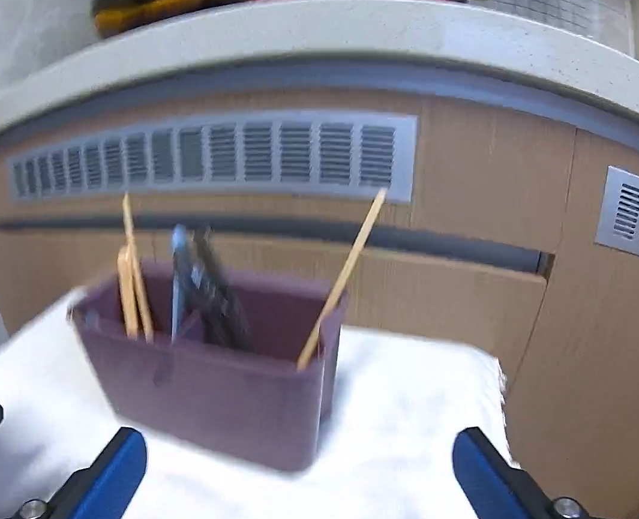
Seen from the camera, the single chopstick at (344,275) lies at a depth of 240mm.
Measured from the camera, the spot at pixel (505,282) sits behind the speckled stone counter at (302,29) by 64mm.
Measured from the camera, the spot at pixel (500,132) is 292mm away.
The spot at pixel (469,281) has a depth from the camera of 349mm.
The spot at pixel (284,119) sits 333mm from the camera.
